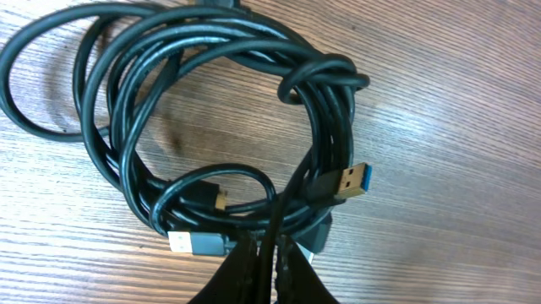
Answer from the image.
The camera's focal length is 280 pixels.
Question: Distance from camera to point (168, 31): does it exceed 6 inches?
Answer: No.

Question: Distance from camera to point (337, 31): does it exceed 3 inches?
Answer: Yes.

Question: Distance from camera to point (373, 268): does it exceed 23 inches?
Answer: No.

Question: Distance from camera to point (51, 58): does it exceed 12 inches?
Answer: No.

